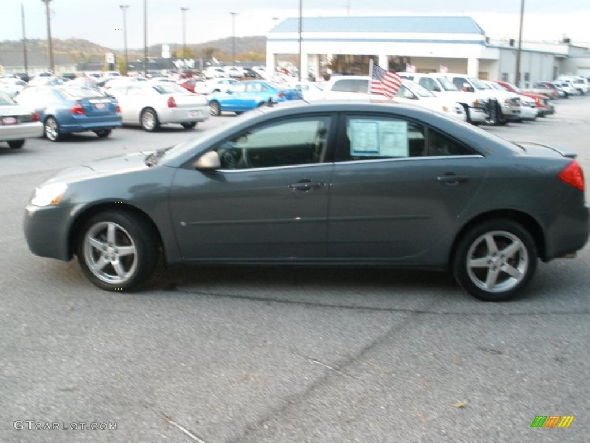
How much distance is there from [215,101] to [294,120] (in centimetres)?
2549

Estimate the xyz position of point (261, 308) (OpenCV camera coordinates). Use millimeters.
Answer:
(-262, 679, 5508)

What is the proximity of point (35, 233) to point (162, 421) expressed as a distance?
274cm

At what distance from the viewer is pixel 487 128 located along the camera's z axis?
88.2ft

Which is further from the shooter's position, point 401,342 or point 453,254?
point 453,254

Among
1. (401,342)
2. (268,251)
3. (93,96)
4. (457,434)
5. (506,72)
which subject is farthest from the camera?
(506,72)

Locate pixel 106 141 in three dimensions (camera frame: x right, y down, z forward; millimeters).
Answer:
(-4999, -2136, 18828)

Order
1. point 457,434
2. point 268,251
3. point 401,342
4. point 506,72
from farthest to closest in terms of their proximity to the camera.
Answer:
1. point 506,72
2. point 268,251
3. point 401,342
4. point 457,434

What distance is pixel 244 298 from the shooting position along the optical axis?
5758mm

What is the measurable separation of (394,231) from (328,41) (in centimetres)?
6429

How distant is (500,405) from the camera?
397 cm

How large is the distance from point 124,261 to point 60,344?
120 centimetres

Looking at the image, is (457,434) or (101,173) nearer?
(457,434)

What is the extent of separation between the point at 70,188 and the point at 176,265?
107 centimetres

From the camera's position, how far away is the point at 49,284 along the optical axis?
6.09m

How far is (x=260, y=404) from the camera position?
13.0 ft

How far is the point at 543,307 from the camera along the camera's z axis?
564 centimetres

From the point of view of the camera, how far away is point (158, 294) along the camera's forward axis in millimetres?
5855

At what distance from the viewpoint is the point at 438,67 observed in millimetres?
66688

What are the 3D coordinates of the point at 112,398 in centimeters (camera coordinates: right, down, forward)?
(-103, 100, 400)

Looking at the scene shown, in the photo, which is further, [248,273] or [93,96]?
[93,96]

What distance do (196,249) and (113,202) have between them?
77 centimetres

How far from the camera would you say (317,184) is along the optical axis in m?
5.57
